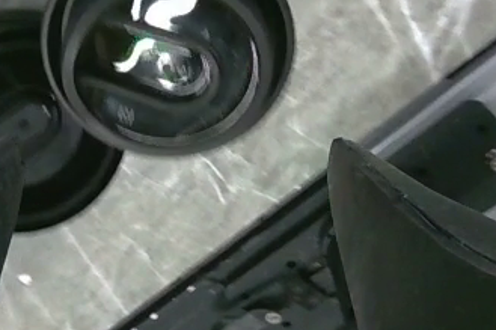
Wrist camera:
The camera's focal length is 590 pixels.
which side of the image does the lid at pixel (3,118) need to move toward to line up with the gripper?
Right.
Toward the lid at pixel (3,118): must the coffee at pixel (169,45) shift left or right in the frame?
Left.
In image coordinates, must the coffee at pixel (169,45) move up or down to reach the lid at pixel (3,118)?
Down.
